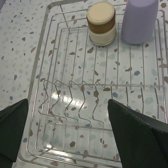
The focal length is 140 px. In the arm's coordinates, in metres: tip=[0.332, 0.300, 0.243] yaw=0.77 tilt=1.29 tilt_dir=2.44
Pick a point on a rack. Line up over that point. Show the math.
Rack: at (83, 84)
Where the gripper would land: (95, 125)
Gap right in the image ~ -0.027 m
Gap up in the image ~ 0.111 m
Image right, in the arm's axes = (cos(yaw), sin(yaw)) = (cos(0.77), sin(0.77)) = (0.718, 0.696)
Image up, in the arm's axes = (-sin(yaw), cos(yaw)) = (-0.696, 0.718)
Move = gap right * image right + gap up * image up = -0.027 * (0.718, 0.696) + 0.111 * (-0.696, 0.718) = (-0.097, 0.061) m
Target = tip + move = (0.332, 0.300) + (-0.097, 0.061) = (0.235, 0.361) m
Distance to move = sqrt((-0.097)**2 + 0.061**2) = 0.115 m
Lined up before the move (within 0.02 m)? 0.115 >= 0.02, so no
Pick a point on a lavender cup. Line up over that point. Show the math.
Lavender cup: at (139, 19)
Where the gripper would land: (95, 125)
Gap right in the image ~ 0.123 m
Gap up in the image ~ 0.203 m
Image right, in the arm's axes = (cos(yaw), sin(yaw)) = (cos(0.77), sin(0.77)) = (0.718, 0.696)
Image up, in the arm's axes = (-sin(yaw), cos(yaw)) = (-0.696, 0.718)
Move = gap right * image right + gap up * image up = 0.123 * (0.718, 0.696) + 0.203 * (-0.696, 0.718) = (-0.053, 0.231) m
Target = tip + move = (0.332, 0.300) + (-0.053, 0.231) = (0.279, 0.531) m
Distance to move = sqrt((-0.053)**2 + 0.231**2) = 0.237 m
Lined up before the move (within 0.02 m)? 0.237 >= 0.02, so no
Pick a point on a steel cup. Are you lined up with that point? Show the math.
Steel cup: at (101, 22)
Where the gripper would land: (95, 125)
Gap right in the image ~ 0.043 m
Gap up in the image ~ 0.216 m
Image right, in the arm's axes = (cos(yaw), sin(yaw)) = (cos(0.77), sin(0.77)) = (0.718, 0.696)
Image up, in the arm's axes = (-sin(yaw), cos(yaw)) = (-0.696, 0.718)
Move = gap right * image right + gap up * image up = 0.043 * (0.718, 0.696) + 0.216 * (-0.696, 0.718) = (-0.119, 0.185) m
Target = tip + move = (0.332, 0.300) + (-0.119, 0.185) = (0.213, 0.485) m
Distance to move = sqrt((-0.119)**2 + 0.185**2) = 0.220 m
Lined up (within 0.02 m)? 0.220 >= 0.02, so no
